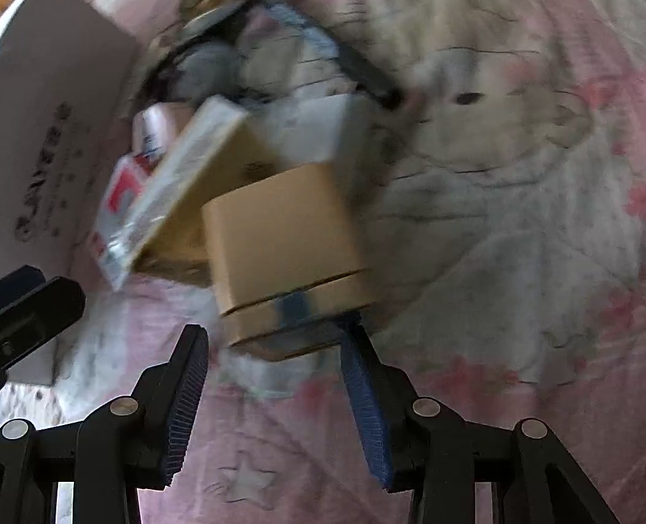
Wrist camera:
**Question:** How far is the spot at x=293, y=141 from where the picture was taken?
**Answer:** 6.0 inches.

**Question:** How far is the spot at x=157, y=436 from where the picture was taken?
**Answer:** 2.7 inches.

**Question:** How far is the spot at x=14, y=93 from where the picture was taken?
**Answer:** 6.8 inches.

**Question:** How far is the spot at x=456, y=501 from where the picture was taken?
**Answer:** 2.2 inches.

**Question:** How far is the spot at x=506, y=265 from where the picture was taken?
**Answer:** 5.0 inches.

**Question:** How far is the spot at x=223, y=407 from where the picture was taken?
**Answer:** 6.2 inches.

